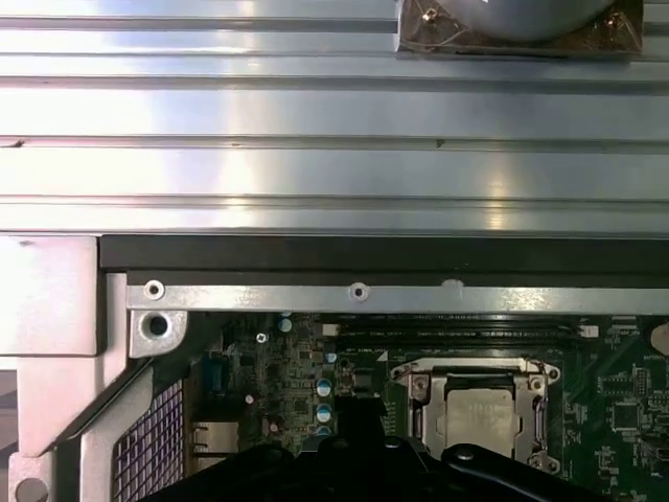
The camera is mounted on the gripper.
> What's the range from the camera to the spot at pixel (x=667, y=381) (centimeters)? A rough figure will do.
It's about 25 centimeters away.
> If I'm looking through this camera, how far away is the spot at pixel (x=300, y=108) (centimeters)? A rough figure will do.
I'd estimate 28 centimeters.
> Estimate the extra distance from the camera to the cpu at pixel (x=483, y=413) compared with the spot at pixel (x=658, y=273). (in centimeters) A rough figure will do.
Just about 14 centimeters.
> Depth estimate for the spot at pixel (x=443, y=394), please. (in centimeters) A rough figure will do.
About 25 centimeters from the camera.
> At what distance from the camera does the spot at pixel (x=584, y=37) appear (centimeters)? A rough figure will do.
The depth is 27 centimeters.
> From this vantage point, how far off is the spot at pixel (x=335, y=383) (centimeters)? A rough figure will do.
I'd say 25 centimeters.
